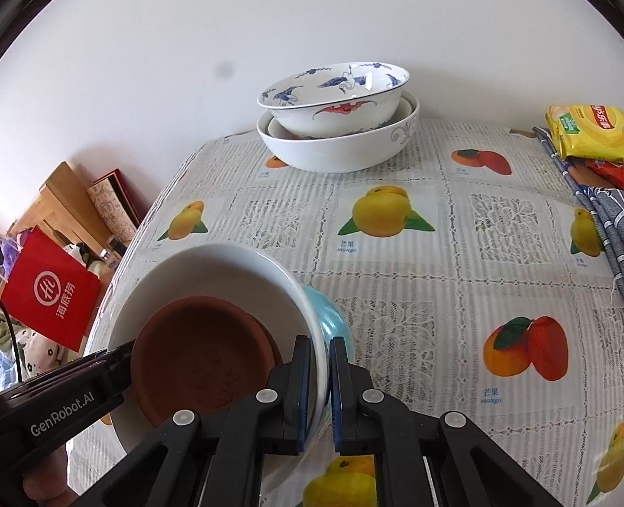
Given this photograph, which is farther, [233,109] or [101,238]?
[101,238]

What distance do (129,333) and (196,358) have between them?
46 mm

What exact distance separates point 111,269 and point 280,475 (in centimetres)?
78.6

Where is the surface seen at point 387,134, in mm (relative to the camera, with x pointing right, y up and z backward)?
(70, 114, -228)

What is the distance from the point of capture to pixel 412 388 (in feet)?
0.502

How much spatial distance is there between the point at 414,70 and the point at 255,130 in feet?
0.934

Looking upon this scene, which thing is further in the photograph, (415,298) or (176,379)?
(415,298)

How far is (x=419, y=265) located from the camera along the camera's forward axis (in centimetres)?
20.8

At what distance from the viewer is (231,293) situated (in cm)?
13.6

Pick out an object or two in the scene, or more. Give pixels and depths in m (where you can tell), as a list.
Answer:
- red bag [50,293]
- light blue plate [331,319]
- checked cloth [622,237]
- fruit-print tablecloth [466,263]: 0.198 m
- crane-patterned bowl [336,94]: 0.338 m
- small brown dish [197,353]: 0.114 m

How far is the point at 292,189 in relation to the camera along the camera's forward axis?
0.303 meters

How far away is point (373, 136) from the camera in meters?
0.226

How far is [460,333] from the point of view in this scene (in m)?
0.166

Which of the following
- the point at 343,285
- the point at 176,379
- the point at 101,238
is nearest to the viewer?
the point at 176,379

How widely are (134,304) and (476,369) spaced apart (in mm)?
221

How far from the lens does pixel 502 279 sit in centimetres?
18.0

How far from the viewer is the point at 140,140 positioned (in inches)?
19.05

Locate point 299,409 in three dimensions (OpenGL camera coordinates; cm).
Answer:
(-0.4, -4.6, -7.0)
